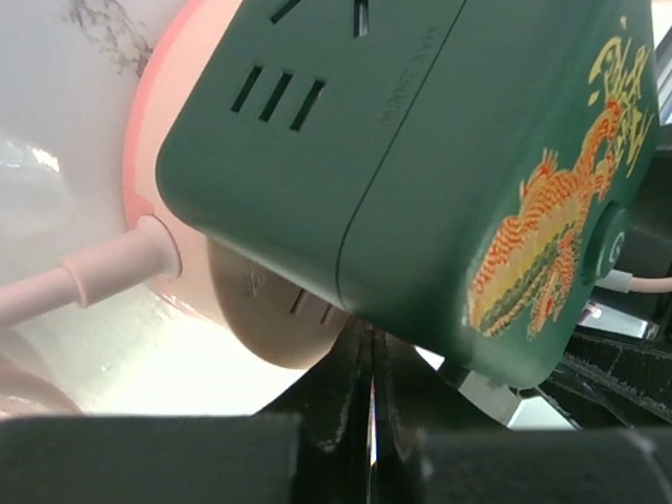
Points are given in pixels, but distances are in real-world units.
(1) dist the point at x=258, y=54 to the point at x=153, y=388?
Solution: Approximately 9.6 centimeters.
(2) quick check: the point at x=515, y=179 or the point at x=258, y=54 closer to cam?
Solution: Going with the point at x=515, y=179.
(3) Estimate the camera's range to the point at x=508, y=140.
Solution: It's about 6.2 centimeters away.
(4) From the camera's point of view, is the point at x=96, y=431 more than 1.6 centimeters away?
Solution: Yes.
(5) Find the distance between the point at x=96, y=431 and the point at x=27, y=242.
Solution: Just about 8.7 centimeters.
(6) Compute the depth of the point at x=27, y=242 in camera coordinates.
Solution: The camera is 11.0 centimeters from the point at x=27, y=242.
(7) Based on this photo, what's the distance between the point at x=515, y=179 and the point at x=512, y=153?
Solution: roughly 0.3 centimeters
(8) How far off is the point at x=153, y=388 from whoever took this picture?
Solution: It's about 14.6 centimeters away.
